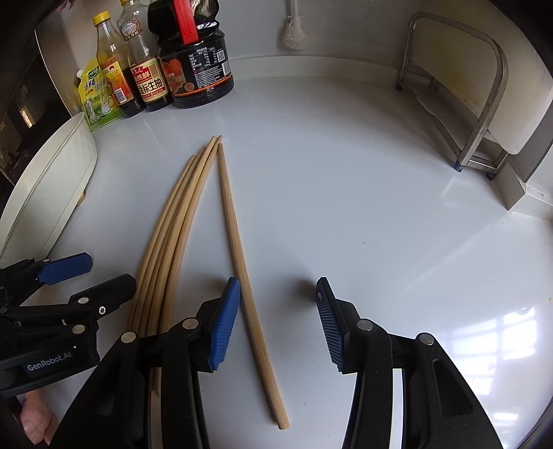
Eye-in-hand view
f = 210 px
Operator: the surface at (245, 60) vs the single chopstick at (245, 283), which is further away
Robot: surface at (245, 60)
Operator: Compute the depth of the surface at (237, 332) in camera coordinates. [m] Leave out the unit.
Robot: 0.117
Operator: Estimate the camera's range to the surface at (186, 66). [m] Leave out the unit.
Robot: 0.194
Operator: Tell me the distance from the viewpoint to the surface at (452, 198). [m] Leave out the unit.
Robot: 0.154
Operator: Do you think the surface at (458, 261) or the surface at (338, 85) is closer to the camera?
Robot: surface at (458, 261)
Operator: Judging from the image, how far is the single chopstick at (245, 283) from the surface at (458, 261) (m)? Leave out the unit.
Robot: 0.167
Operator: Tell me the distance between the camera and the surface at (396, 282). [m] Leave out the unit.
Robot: 0.124
